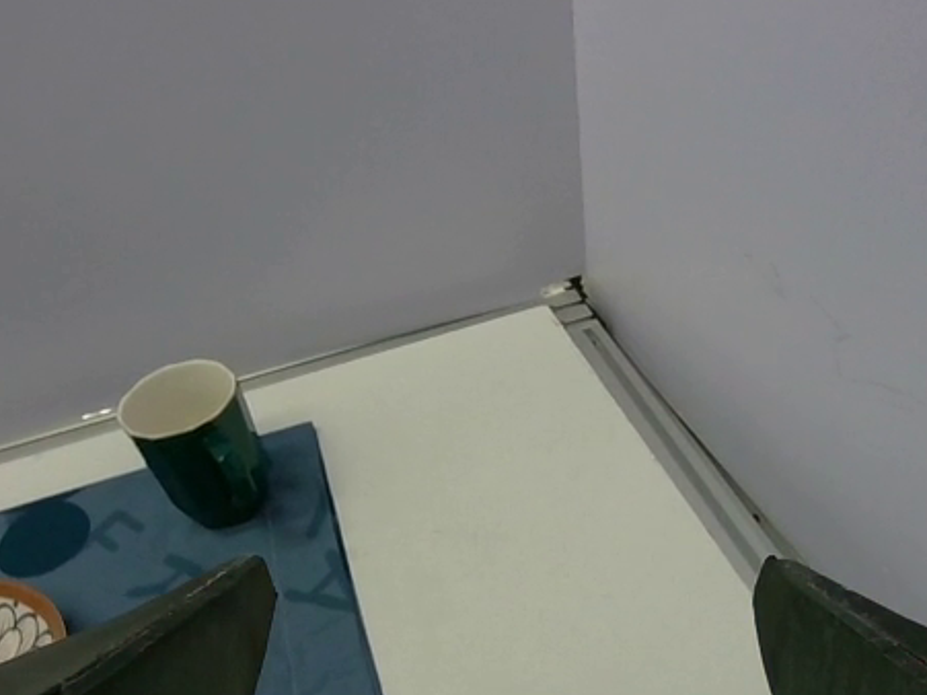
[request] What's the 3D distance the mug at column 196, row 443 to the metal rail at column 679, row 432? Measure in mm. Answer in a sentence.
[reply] The distance from the mug to the metal rail is 372 millimeters.
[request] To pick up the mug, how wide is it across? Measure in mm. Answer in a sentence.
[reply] To fit around the mug, the fingers should spread 78 millimeters.
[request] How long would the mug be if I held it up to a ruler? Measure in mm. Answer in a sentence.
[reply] Along its longest axis, the mug measures 126 millimeters.
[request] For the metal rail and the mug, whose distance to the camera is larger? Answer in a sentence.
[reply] When the metal rail and the mug are compared by camera distance, the farther is the metal rail.
